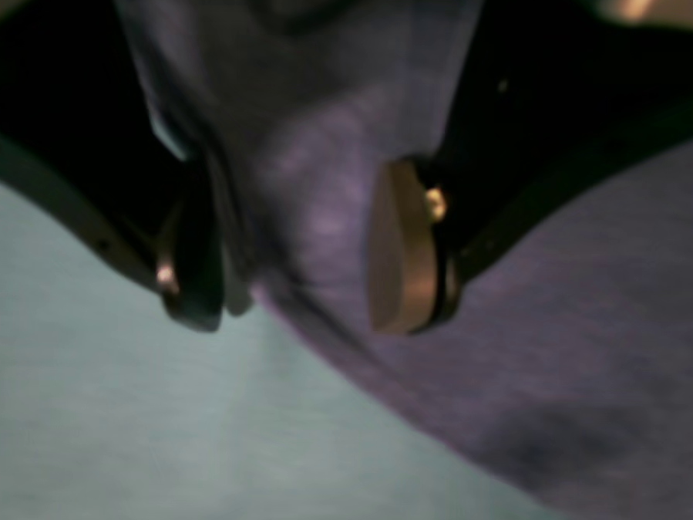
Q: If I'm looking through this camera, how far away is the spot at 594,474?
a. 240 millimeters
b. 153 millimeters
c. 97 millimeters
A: b.
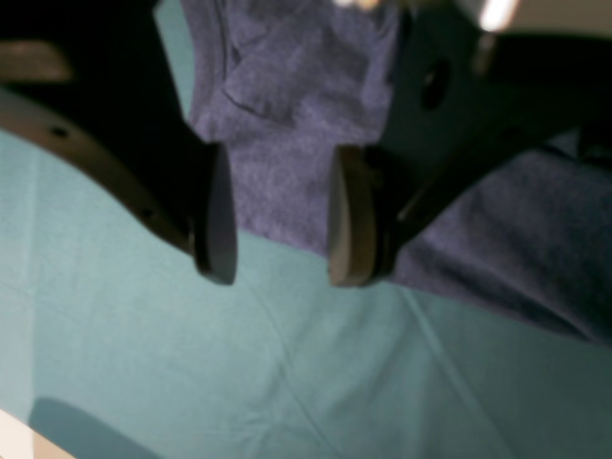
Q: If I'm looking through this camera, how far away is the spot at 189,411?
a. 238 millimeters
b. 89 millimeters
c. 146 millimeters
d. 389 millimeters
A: d.
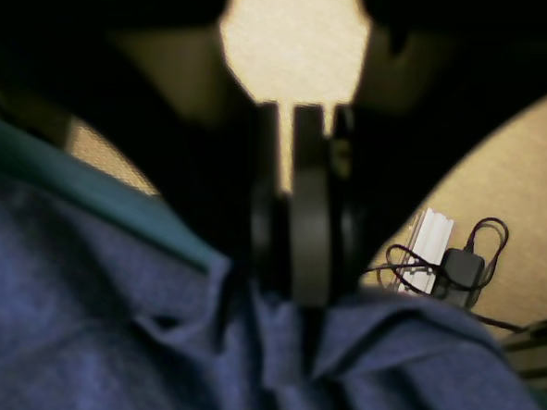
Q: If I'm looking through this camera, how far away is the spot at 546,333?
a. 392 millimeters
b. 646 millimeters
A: a.
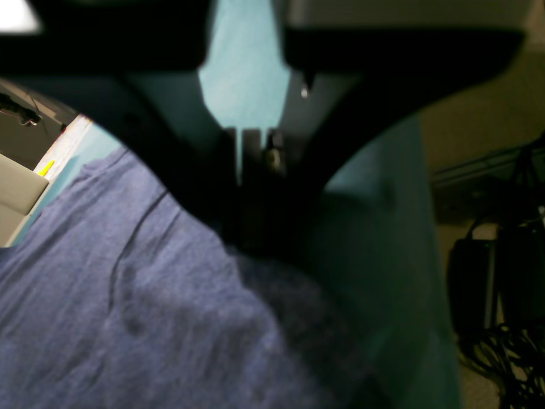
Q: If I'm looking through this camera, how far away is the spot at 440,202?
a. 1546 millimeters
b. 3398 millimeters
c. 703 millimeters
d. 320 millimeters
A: c.
